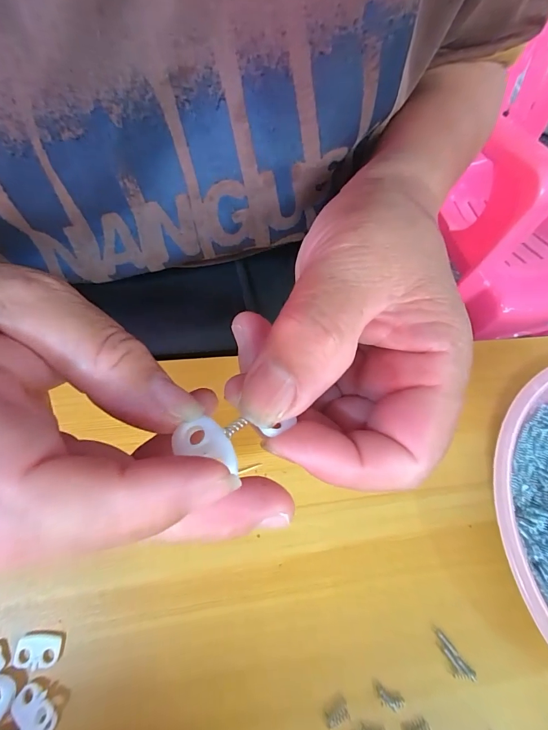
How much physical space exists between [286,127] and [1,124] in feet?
0.334

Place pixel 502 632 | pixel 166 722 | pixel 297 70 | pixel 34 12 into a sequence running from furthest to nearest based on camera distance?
1. pixel 502 632
2. pixel 166 722
3. pixel 297 70
4. pixel 34 12

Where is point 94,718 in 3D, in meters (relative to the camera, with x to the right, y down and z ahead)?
(-0.078, 0.155, 0.154)

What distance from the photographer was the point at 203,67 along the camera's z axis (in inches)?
5.32

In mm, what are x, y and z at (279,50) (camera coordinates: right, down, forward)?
(2, -118, 133)

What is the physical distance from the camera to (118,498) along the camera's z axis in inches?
2.56

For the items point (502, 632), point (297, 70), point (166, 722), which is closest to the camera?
point (297, 70)

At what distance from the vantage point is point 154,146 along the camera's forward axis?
0.474 feet

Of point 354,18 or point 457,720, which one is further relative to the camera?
point 457,720

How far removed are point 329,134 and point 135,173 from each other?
83 millimetres

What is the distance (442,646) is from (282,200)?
0.230 meters

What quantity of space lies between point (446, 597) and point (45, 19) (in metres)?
0.293

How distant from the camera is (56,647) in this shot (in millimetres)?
160

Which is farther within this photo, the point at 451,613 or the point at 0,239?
the point at 451,613

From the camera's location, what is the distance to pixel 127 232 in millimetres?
165

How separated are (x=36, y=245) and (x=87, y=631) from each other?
18.1 centimetres

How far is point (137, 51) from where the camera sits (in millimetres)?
125

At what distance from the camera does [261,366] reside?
0.100m

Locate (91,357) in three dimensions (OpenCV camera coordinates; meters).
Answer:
(-0.048, -0.002, 0.093)

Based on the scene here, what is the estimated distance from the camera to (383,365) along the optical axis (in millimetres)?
111

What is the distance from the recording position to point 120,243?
16.6 cm

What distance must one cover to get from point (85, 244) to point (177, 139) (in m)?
0.064

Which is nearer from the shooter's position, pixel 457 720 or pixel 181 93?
pixel 181 93
